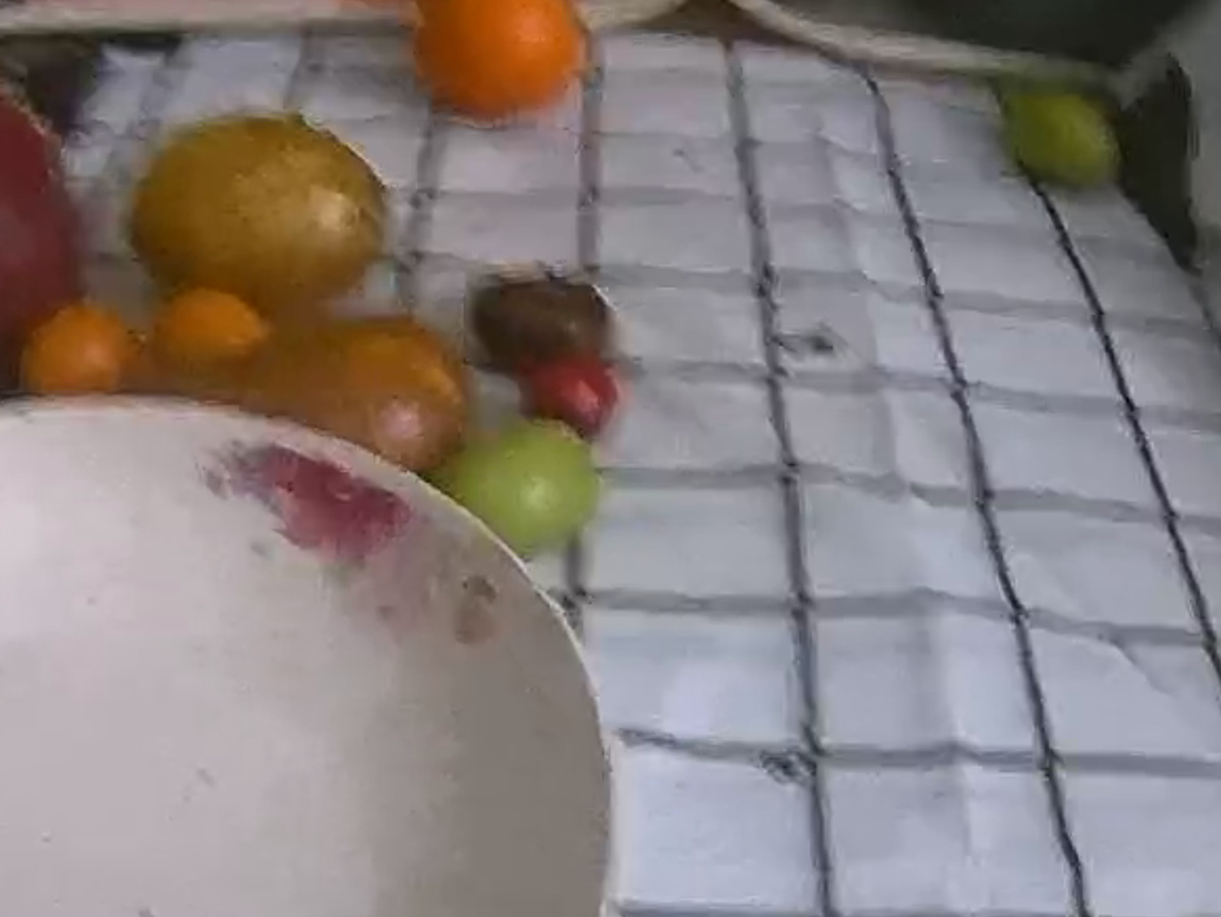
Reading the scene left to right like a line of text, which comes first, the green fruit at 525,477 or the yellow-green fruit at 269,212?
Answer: the yellow-green fruit
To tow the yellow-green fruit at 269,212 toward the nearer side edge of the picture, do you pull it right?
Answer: no
